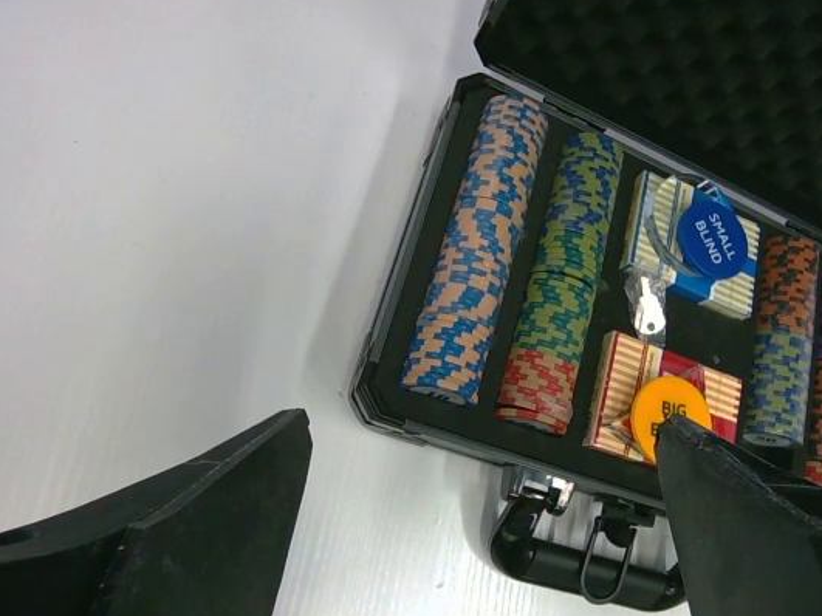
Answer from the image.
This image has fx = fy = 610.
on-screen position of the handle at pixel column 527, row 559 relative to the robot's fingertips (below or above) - below
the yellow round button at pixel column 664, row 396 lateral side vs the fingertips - right
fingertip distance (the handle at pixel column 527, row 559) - 20.7 cm
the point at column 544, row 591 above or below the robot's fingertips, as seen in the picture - below
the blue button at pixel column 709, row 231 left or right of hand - right
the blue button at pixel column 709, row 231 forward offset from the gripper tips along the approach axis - 20.1 cm
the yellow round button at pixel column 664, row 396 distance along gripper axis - 10.6 cm
